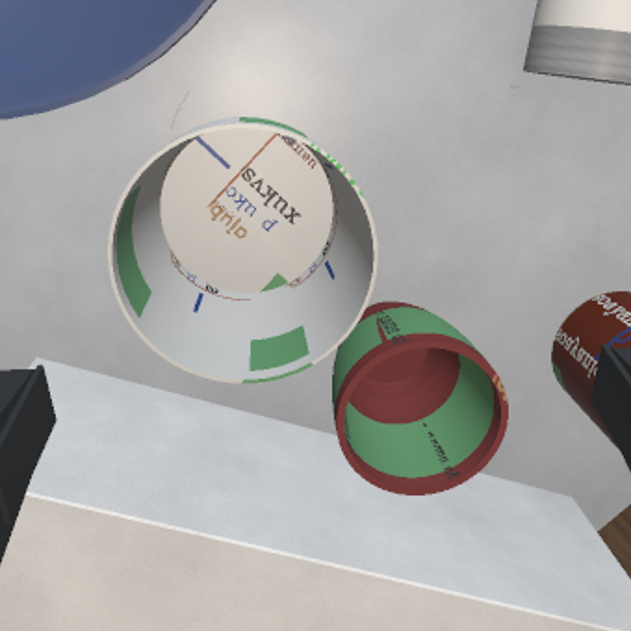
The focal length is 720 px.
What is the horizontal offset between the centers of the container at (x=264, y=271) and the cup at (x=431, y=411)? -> 8 centimeters
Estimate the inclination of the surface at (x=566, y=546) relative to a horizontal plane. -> 90°
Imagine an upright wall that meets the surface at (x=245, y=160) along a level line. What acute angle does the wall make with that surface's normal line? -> 0°
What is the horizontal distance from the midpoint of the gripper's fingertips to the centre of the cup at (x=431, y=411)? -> 8 centimeters
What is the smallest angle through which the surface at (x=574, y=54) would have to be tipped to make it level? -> 41°
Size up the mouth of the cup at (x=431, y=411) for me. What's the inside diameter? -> 5 centimeters
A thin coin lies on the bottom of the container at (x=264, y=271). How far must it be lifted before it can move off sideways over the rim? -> 7 centimeters
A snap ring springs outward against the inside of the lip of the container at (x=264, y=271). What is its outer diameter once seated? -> 8 centimeters
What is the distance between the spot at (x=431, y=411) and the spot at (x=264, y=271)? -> 9 centimeters
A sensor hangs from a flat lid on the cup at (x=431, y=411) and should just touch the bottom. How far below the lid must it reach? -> 7 centimeters
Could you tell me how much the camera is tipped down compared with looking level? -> 69°
